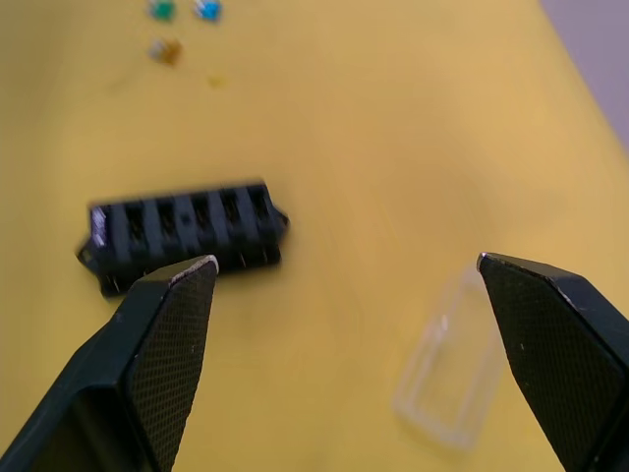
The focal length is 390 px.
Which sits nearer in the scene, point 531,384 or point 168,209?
point 531,384

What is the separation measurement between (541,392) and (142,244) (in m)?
0.170

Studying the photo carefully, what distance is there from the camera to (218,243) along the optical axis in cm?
19.3

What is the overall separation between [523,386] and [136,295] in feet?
0.274

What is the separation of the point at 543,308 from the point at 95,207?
193 mm

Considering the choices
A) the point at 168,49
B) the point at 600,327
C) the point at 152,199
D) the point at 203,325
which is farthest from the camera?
the point at 168,49

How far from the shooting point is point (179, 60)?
27.7 centimetres

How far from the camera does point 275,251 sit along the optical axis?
8.17 inches

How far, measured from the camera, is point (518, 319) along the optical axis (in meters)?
0.085

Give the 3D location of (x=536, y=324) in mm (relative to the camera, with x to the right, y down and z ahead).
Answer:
(45, 19, 77)

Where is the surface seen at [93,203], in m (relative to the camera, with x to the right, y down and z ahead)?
(-0.128, -0.018, 0.220)

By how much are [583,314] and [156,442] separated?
0.076 m

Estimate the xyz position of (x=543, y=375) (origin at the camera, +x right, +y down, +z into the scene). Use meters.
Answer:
(0.045, 0.028, 0.075)

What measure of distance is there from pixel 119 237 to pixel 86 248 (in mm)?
24

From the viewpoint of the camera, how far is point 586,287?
7.1 cm

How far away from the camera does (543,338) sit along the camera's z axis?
0.246ft

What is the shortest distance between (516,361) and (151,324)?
78mm

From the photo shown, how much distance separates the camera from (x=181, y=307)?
0.076 metres

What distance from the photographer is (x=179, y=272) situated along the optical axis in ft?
0.266

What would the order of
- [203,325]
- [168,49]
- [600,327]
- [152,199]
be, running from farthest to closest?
[168,49] > [152,199] > [203,325] > [600,327]

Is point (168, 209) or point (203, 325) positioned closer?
point (203, 325)

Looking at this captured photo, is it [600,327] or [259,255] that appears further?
[259,255]

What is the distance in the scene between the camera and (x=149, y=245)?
0.185 metres
